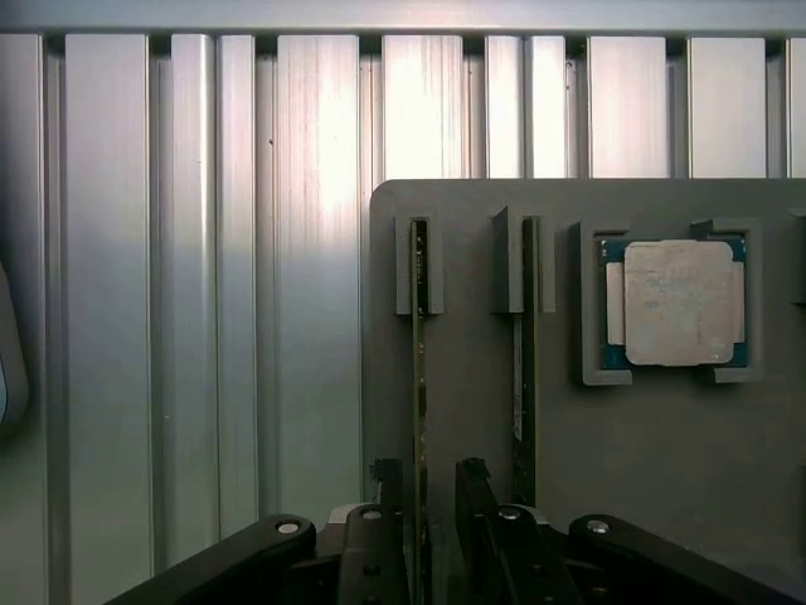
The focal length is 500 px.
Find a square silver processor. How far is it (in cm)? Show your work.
Location: (681, 309)
Endpoints: (683, 241), (683, 366)
Size in the image = 366 − 241 = 125 px
Physical size ≈ 4.3 cm
Distance from the camera = focal length × physical size ÷ size in the image = 500 × 4.3 ÷ 125 = 17.2 cm
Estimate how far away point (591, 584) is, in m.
0.09
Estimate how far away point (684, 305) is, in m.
0.17
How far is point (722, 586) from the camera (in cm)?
7.9
